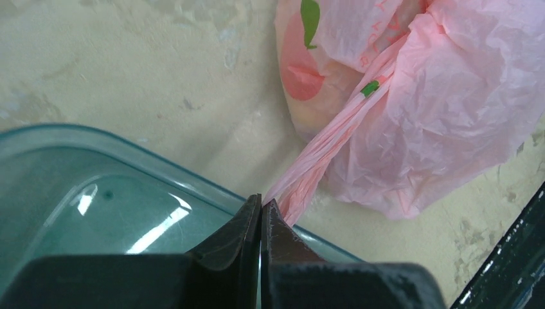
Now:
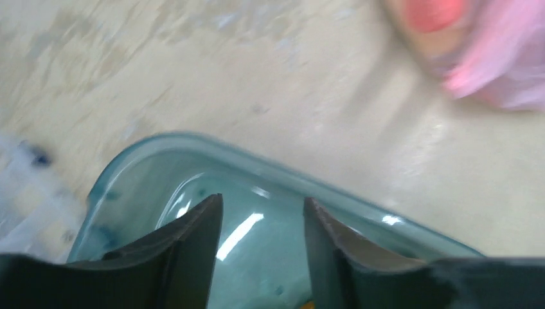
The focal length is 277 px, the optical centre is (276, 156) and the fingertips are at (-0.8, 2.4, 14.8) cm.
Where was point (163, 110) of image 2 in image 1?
[64, 88]
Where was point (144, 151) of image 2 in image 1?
[30, 140]
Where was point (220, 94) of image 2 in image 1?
[144, 79]
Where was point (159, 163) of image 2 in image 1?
[51, 158]
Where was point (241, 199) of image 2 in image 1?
[156, 205]
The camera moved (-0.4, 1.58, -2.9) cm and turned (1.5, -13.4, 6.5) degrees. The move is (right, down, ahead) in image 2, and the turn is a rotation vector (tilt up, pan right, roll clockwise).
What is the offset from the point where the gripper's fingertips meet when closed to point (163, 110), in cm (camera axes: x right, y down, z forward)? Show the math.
In image 1: (64, 88)
Lens distortion: small, but the point shifts too little to triangulate reliably
Depth ≈ 30.9 cm
Right of the camera = (x - centre x) * depth / focal length = (163 - 276) * 30.9 / 277 = -12.6 cm
Down from the camera = (y - centre y) * depth / focal length = (110 - 156) * 30.9 / 277 = -5.1 cm
Offset = (right, down, depth) - fingertips = (-12.6, -5.1, 30.9) - (-0.8, 2.4, 14.8) = (-11.8, -7.5, 16.1) cm
Is that point where the fingertips would close? no
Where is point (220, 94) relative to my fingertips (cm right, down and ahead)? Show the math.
In image 1: (144, 79)
Lens distortion: small
Corrected for the turn = (144, 79) rotated by (-1.5, 13.4, -6.5) degrees = (211, 103)
Shift in x = 211 - 220 = -9 px, too small to triangulate
Depth ≈ 30.6 cm
Right of the camera = (x - centre x) * depth / focal length = (220 - 276) * 30.6 / 277 = -6.2 cm
Down from the camera = (y - centre y) * depth / focal length = (94 - 156) * 30.6 / 277 = -6.8 cm
Offset = (right, down, depth) - fingertips = (-6.2, -6.8, 30.6) - (-0.8, 2.4, 14.8) = (-5.4, -9.2, 15.8) cm
Is that point where the fingertips would close? no
